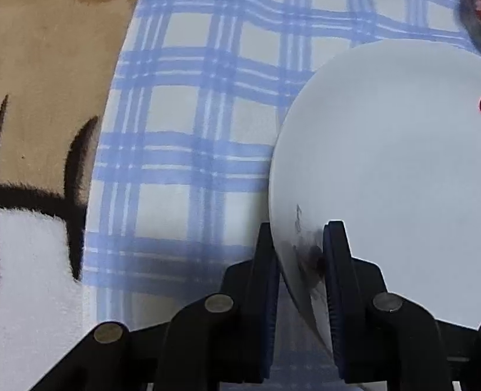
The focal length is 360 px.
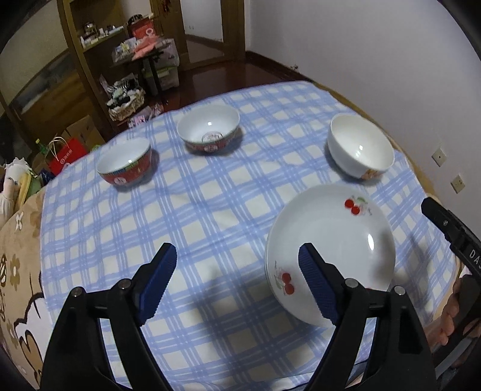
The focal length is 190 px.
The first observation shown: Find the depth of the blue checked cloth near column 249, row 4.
approx. 23 cm

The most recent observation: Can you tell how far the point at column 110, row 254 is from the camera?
approx. 24 cm

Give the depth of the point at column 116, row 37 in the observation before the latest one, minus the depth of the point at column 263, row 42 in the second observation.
-116 cm

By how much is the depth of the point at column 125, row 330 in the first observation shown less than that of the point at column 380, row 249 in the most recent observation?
12 cm

